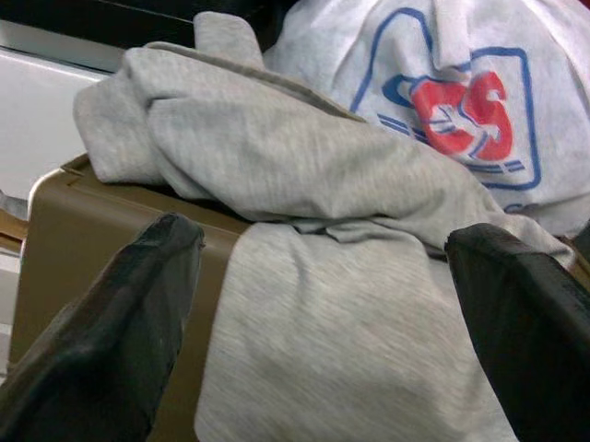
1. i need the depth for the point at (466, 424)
149 millimetres
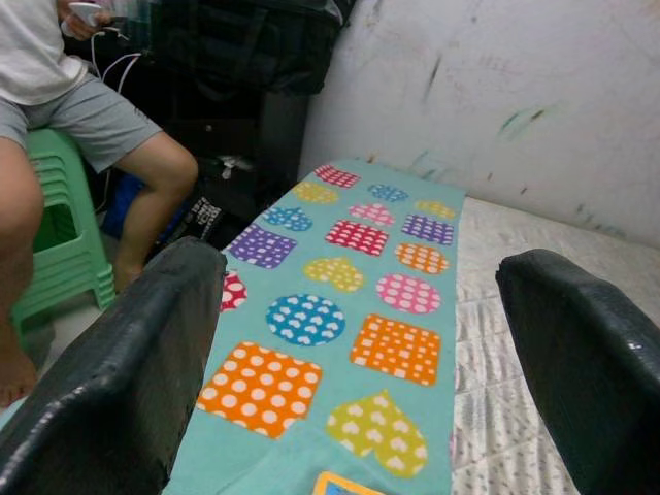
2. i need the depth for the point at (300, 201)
1077 millimetres
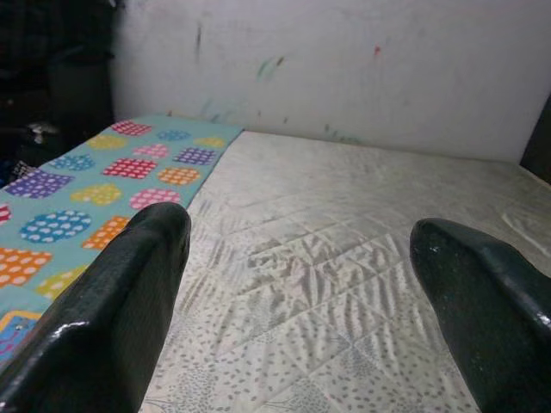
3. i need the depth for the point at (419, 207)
1021 millimetres
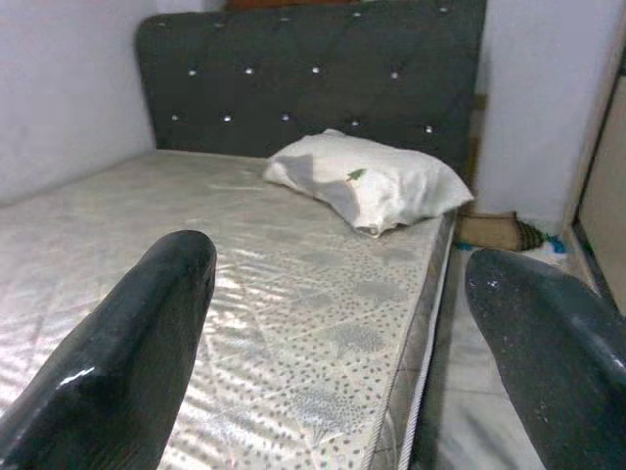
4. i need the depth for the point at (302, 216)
1104 millimetres
